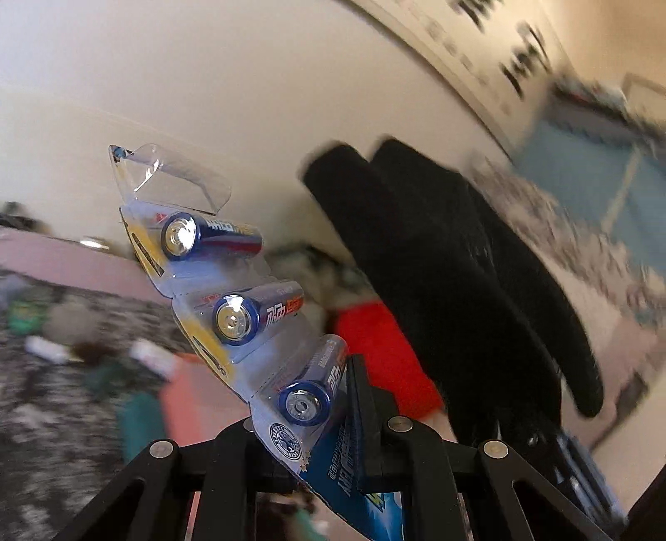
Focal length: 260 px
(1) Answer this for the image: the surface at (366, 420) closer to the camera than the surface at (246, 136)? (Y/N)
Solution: Y
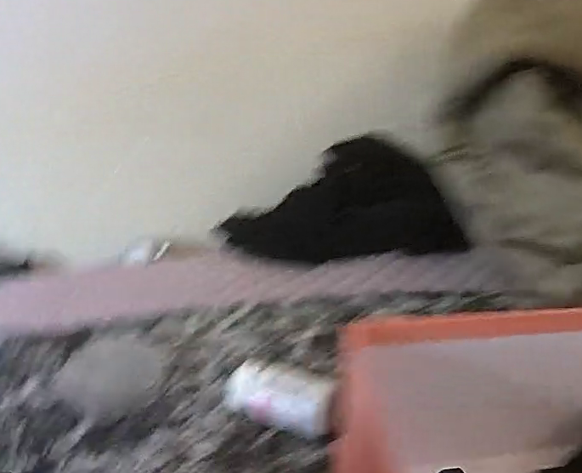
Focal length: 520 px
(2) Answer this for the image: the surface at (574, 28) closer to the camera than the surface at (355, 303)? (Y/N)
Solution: Y
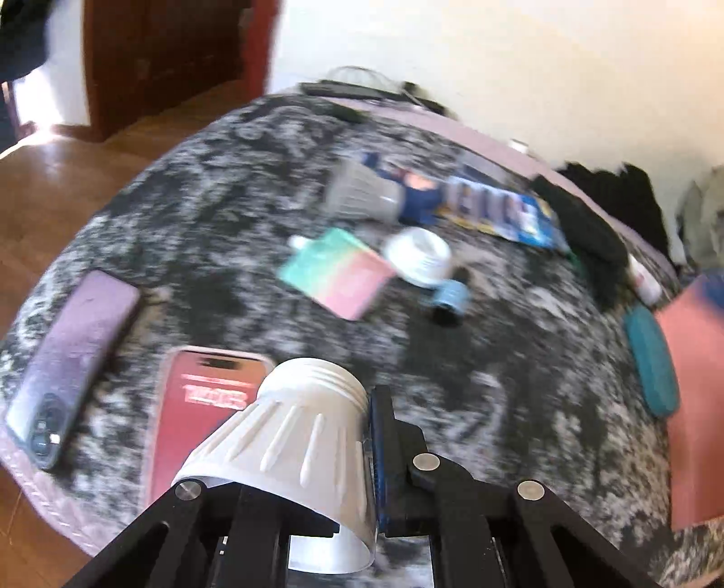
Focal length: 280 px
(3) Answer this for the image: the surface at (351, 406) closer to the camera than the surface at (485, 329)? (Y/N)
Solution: Y
